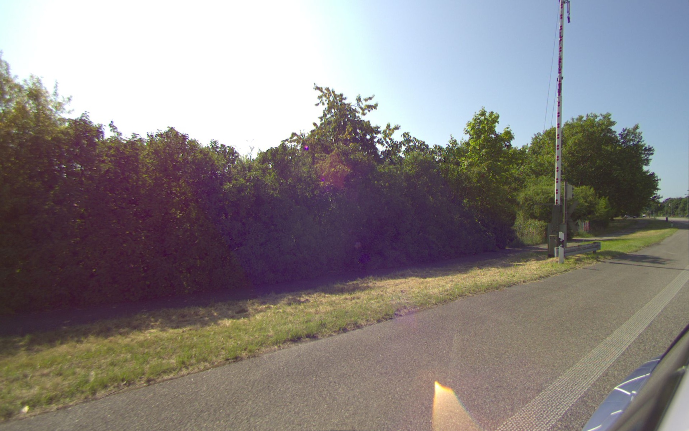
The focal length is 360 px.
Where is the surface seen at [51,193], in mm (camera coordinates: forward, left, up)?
(7145, 5777, 342)

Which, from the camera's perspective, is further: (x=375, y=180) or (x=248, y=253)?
(x=375, y=180)

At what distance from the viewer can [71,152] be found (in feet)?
28.3

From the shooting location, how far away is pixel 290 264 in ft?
32.0

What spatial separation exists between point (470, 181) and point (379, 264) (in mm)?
7938

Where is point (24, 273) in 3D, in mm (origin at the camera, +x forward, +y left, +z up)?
(6567, 5807, -1093)

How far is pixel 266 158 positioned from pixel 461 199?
9.96 m

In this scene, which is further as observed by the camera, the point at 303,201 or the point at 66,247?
the point at 303,201

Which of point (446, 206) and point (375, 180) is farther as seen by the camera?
point (446, 206)

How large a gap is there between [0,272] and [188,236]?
3.17 meters

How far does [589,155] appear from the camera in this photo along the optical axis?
56.4 m

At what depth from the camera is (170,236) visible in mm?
7867

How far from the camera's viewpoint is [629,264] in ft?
36.0

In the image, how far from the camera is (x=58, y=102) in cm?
802

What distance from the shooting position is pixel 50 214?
6.92 metres

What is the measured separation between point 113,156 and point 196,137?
1.96 metres

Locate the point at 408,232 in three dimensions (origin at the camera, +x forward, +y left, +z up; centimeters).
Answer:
(1358, -262, -79)

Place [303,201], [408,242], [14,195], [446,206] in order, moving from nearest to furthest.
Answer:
[14,195]
[303,201]
[408,242]
[446,206]

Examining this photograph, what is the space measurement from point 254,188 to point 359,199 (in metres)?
4.53

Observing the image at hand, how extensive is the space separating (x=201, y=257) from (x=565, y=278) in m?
8.69

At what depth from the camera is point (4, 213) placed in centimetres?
698

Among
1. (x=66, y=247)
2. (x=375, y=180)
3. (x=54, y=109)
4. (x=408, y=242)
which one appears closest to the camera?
(x=66, y=247)

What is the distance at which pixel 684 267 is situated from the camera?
10517mm
